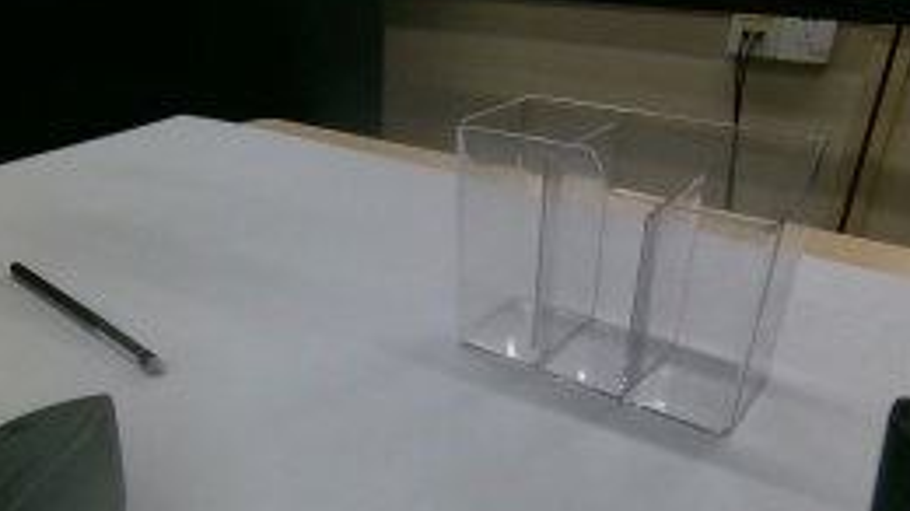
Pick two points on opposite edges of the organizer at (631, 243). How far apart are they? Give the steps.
True size ≈ 11.3 cm
Edge pixels: (591, 386), (646, 114)
Apparent size = √((646 - 591)² + (386 - 114)²) = 278 px
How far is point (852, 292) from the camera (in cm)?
39.0
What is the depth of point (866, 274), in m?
0.41
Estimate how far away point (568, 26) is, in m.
1.54
